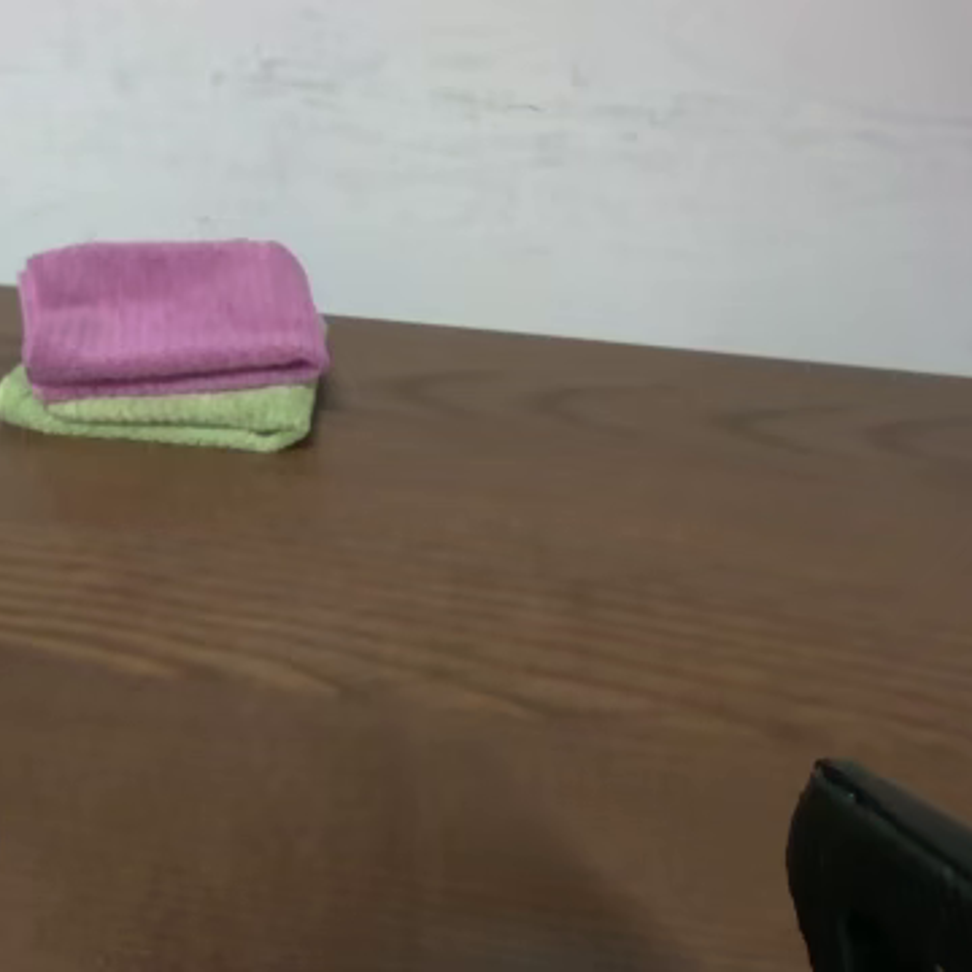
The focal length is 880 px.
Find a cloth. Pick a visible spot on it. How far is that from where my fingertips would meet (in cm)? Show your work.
Where the fingertips would meet: at (375, 796), depth ≈ 9.5 cm
Cloth: at (157, 319), depth ≈ 46.7 cm
Ahead = object depth - fingertip depth = 46.7 - 9.5 = 37.2 cm
Right of the fingertips ≈ -12.0 cm
Down from the fingertips ≈ -12.3 cm
Straight-line distance = √(ahead² + right² + down²) = √(37.2² + (-12.0)² + (-12.3)²) = 41.0 cm
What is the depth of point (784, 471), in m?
0.481
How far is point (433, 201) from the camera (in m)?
0.614
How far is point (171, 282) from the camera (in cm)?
48.1
